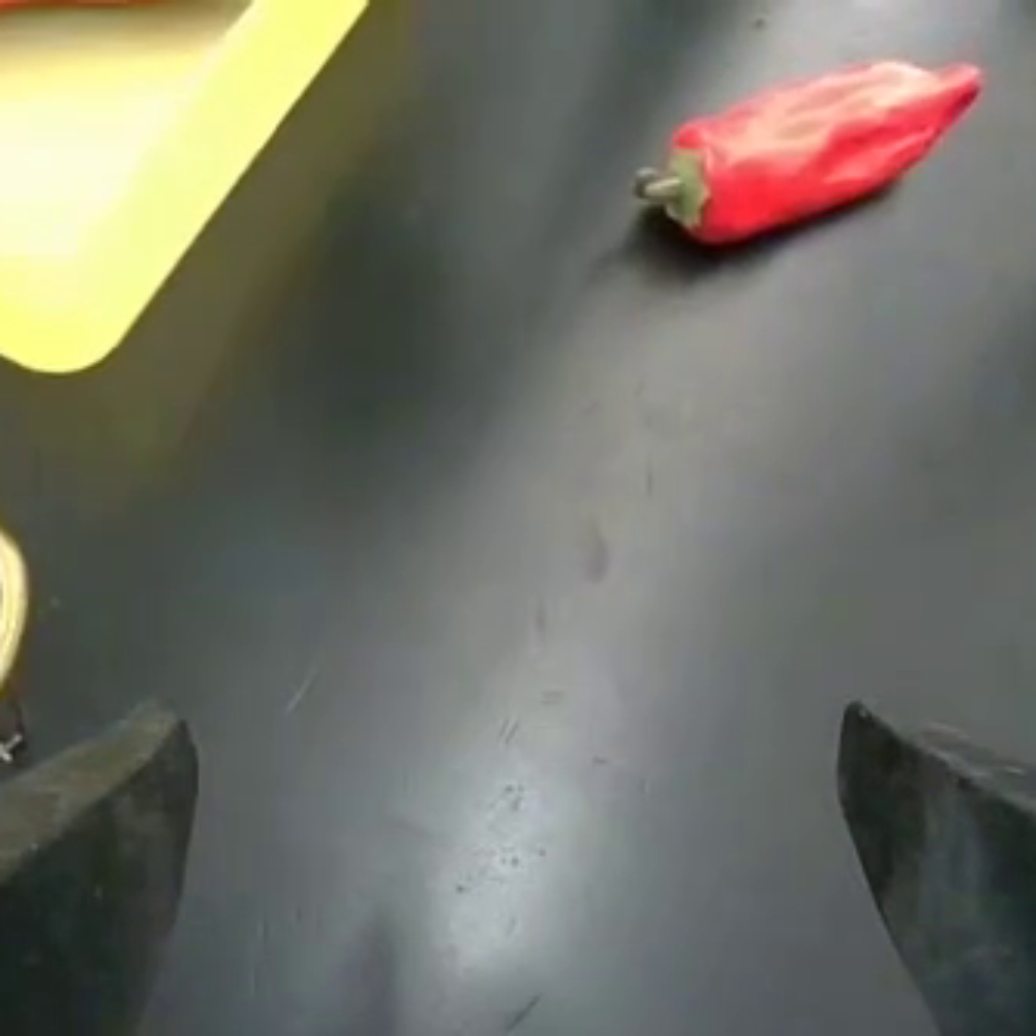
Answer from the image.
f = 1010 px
Prompt: With the gripper opened to 0.06 m, will the dark red pepper at (786,156) fit between the fingers? Return a boolean.
Response: true

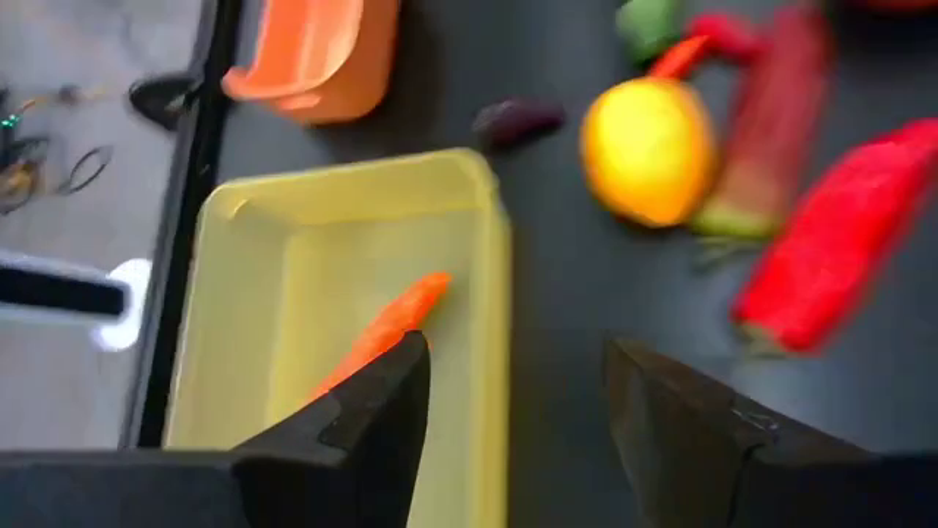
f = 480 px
Prompt: With the gripper opened to 0.03 m, will the yellow fruit fit between the fingers? Return a boolean.
Response: false

